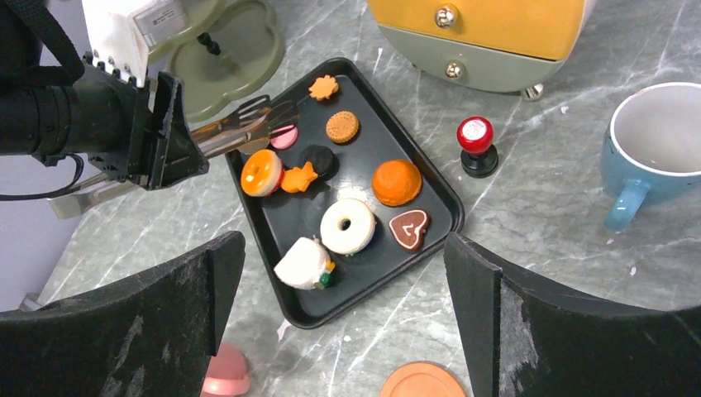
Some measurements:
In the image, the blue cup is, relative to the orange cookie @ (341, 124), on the right.
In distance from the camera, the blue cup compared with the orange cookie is closer.
